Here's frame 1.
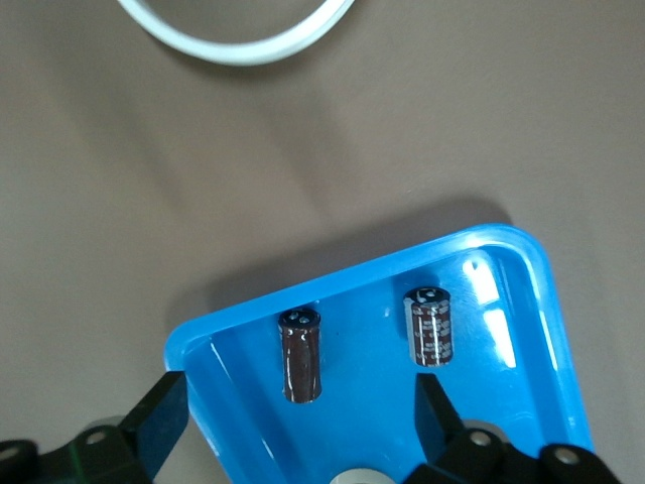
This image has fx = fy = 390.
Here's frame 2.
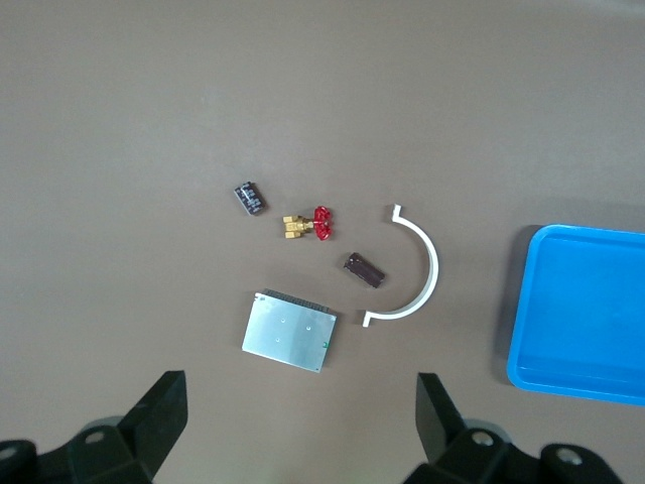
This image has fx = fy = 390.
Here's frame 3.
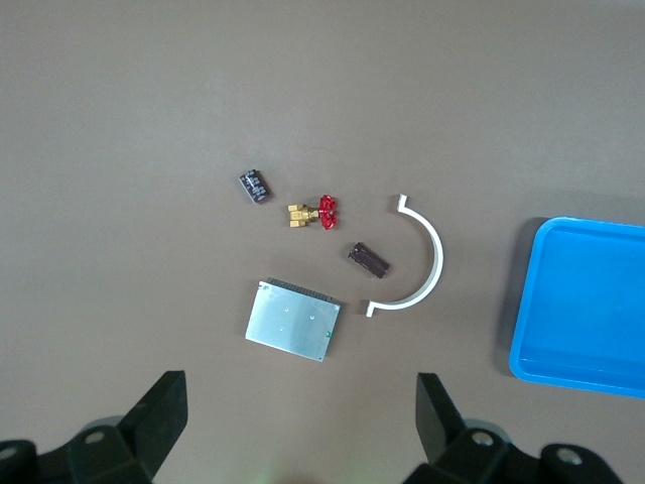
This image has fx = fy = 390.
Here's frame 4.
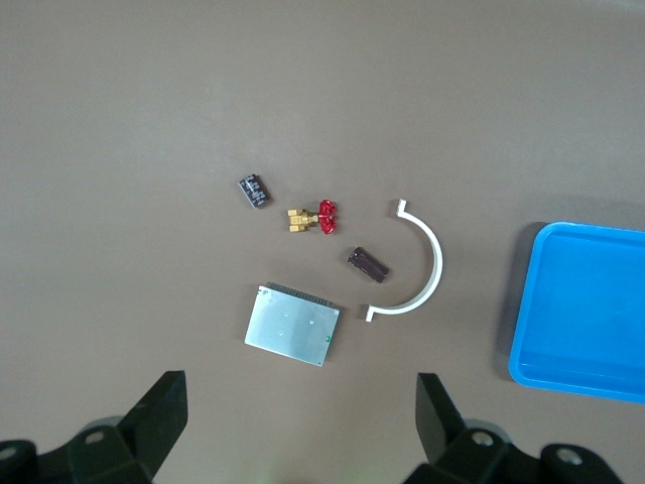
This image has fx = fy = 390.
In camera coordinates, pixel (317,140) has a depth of 60.4 cm.
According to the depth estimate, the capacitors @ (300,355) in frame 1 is 26.2 cm from the camera.
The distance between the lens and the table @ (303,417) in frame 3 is 67.4 cm.
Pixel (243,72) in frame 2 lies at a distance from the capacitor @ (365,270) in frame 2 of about 36.0 cm.
